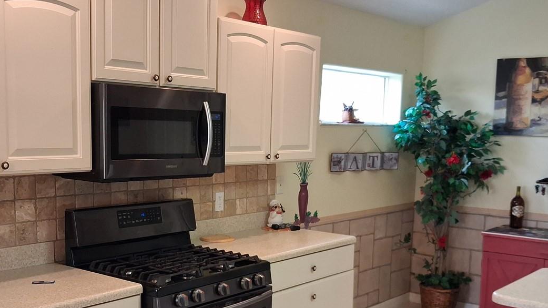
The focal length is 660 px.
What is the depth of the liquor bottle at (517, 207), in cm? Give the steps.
Edges: (518, 186), (516, 228)
Actual size ≈ 34.2 cm
Size in the image = √((518 - 516)² + (228 - 186)²) = 42 px
Depth = focal length × actual size / size in the image = 660 × 34.2 / 42 = 537.4 cm
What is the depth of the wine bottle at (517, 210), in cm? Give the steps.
Edges: (519, 185), (515, 229)
Actual size ≈ 34.4 cm
Size in the image = √((519 - 515)² + (229 - 185)²) = 44 px
Depth = focal length × actual size / size in the image = 660 × 34.4 / 44 = 516.0 cm
